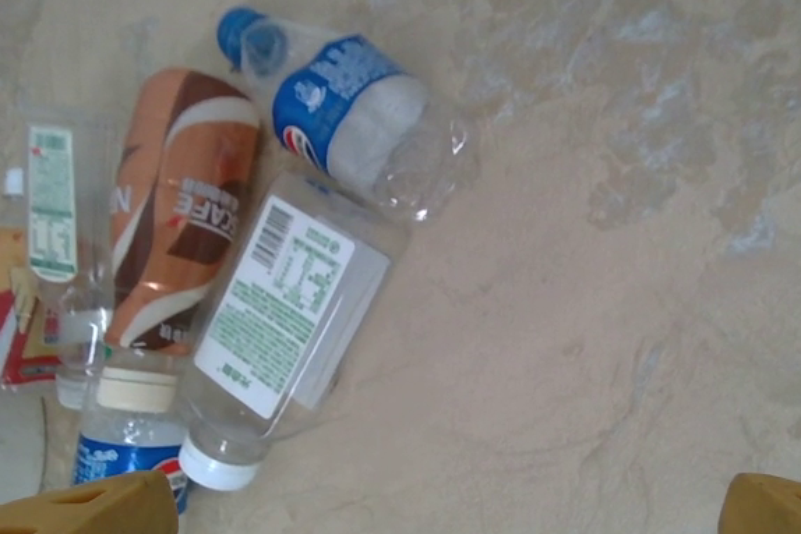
1. If this photo were cropped to just its left half, would most of the green-and-white label at pixel column 253, row 349 survive the crop?
Yes.
2. Moving your eyes downward from the top of the picture, which do you hit first: the blue label at pixel column 317, row 95 or the green-and-white label at pixel column 253, row 349?
The blue label.
